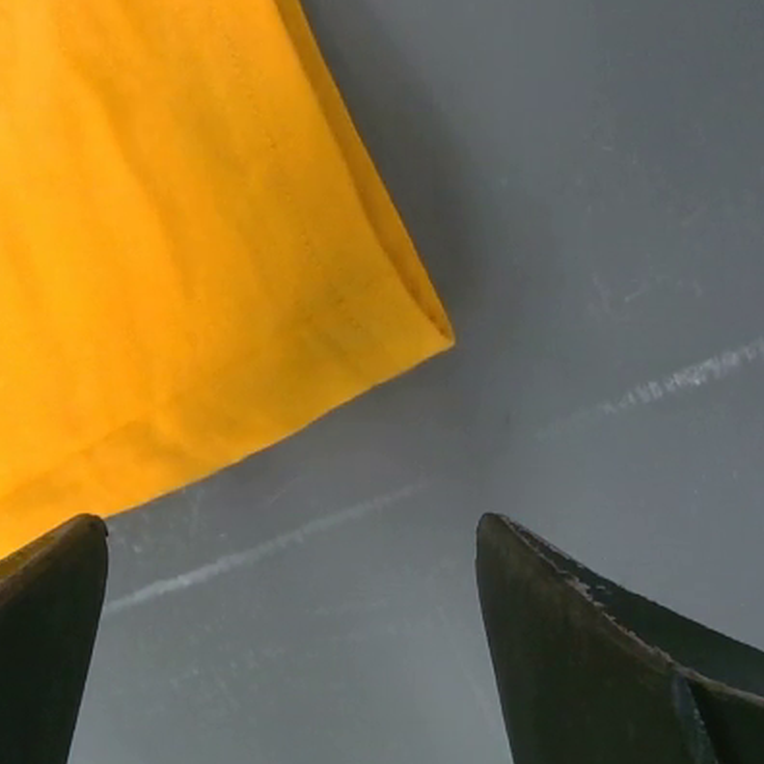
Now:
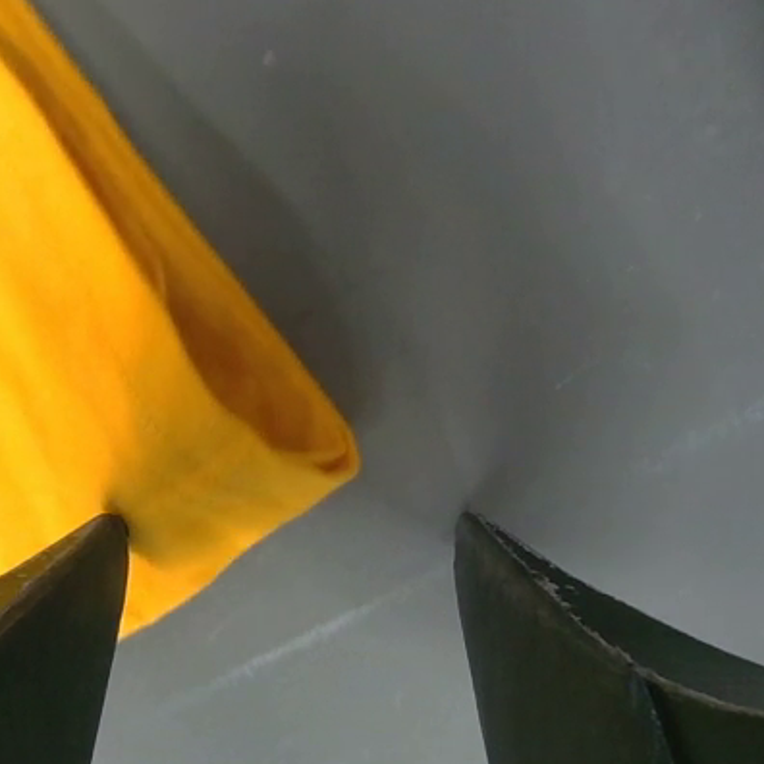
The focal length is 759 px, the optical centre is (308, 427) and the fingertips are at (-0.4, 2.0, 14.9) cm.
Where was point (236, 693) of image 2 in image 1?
[282, 557]
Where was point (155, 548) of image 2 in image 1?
[264, 387]
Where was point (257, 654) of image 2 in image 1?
[309, 521]
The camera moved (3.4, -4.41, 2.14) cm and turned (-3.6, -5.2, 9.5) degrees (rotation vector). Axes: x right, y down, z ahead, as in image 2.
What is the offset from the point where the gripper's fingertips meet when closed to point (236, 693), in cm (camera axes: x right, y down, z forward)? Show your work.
Match in image 1: (282, 557)
Lens distortion: small
Without the rotation = (282, 557) rotated by (3.6, 5.2, -9.5) degrees = (368, 506)
Parallax in y = 506 − 693 = -187 px
Pixels from centre = 506 − 427 = 79 px
Depth = (focal length × move down − pixels from centre × move ahead) / parallax = (759 × (-4.41) − 79 × 2.14) / (-187) = (-3347.19 − 169.06) / (-187) = -3516.25 / (-187) = 18.8 cm
Right of the camera = (x − centre x) × depth / focal length = (236 − 308) × 18.8 / 759 = -1.8 cm
Down from the camera = (y − centre y) × depth / focal length = (693 − 427) × 18.8 / 759 = 6.6 cm
Offset = (right, down, depth) − fingertips = (-1.8, 6.6, 18.8) − (-0.4, 2.0, 14.9) = (-1.4, 4.6, 3.9) cm
Is that point where the fingertips would close? no
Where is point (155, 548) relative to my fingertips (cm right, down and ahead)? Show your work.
Match in image 1: (264, 387)
Lens distortion: small
Without the rotation = (264, 387) rotated by (3.6, 5.2, -9.5) degrees = (323, 341)
Parallax in y = 341 − 548 = -207 px
Pixels from centre = 341 − 427 = -86 px
Depth = (focal length × move down − pixels from centre × move ahead) / parallax = (759 × (-4.41) − (-86) × 2.14) / (-207) = (-3347.19 − (-184.04)) / (-207) = -3163.15 / (-207) = 15.3 cm
Right of the camera = (x − centre x) × depth / focal length = (155 − 308) × 15.3 / 759 = -3.1 cm
Down from the camera = (y − centre y) × depth / focal length = (548 − 427) × 15.3 / 759 = 2.4 cm
Offset = (right, down, depth) − fingertips = (-3.1, 2.4, 15.3) − (-0.4, 2.0, 14.9) = (-2.7, 0.4, 0.4) cm
Is that point where the fingertips would close? maybe
